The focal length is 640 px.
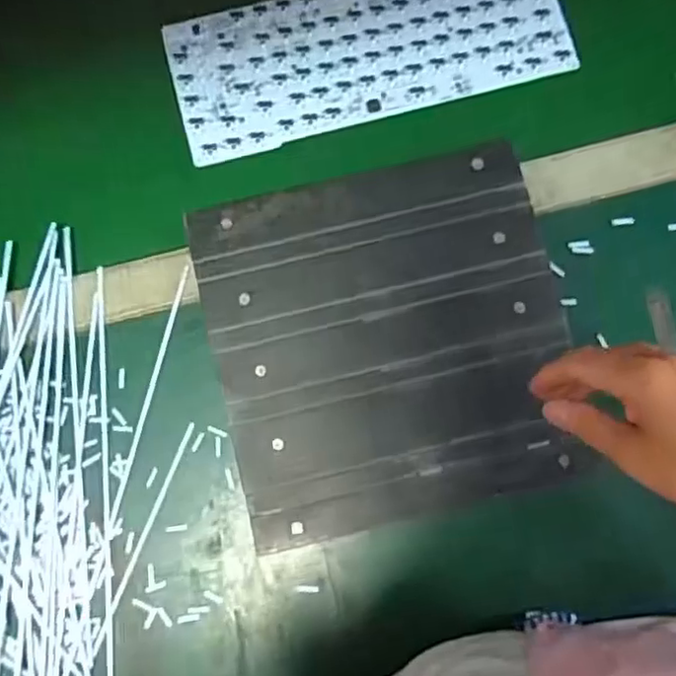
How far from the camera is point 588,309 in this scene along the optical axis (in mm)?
475

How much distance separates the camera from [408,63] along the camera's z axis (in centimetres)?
51.2

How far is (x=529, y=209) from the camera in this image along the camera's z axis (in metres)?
0.466

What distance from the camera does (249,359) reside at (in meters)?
0.446

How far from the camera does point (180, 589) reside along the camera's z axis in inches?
17.15

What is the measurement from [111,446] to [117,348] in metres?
0.071

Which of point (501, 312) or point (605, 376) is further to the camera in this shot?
point (501, 312)

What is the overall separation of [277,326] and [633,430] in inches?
9.66

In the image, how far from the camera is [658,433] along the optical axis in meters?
0.285

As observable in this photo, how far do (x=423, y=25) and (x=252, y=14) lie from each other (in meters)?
0.138

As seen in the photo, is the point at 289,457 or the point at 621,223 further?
the point at 621,223

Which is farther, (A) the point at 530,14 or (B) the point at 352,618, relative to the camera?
(A) the point at 530,14

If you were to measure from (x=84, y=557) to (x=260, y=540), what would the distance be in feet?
0.406

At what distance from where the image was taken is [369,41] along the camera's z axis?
20.31 inches

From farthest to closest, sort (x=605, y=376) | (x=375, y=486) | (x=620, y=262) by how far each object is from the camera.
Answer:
(x=620, y=262)
(x=375, y=486)
(x=605, y=376)

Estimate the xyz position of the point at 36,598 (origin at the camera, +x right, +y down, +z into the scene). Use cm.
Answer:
(-20.6, 17.8, 42.7)

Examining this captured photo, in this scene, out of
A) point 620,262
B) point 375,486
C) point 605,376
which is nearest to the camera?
point 605,376

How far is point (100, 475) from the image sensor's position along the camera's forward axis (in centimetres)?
44.7

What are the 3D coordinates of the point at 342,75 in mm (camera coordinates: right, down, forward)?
(4, -207, 511)

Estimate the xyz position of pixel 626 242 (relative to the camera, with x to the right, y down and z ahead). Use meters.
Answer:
(0.217, -0.072, 0.484)

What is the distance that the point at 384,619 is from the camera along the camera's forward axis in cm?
44.3

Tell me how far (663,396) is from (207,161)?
1.202ft

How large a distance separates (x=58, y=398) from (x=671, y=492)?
1.283 feet
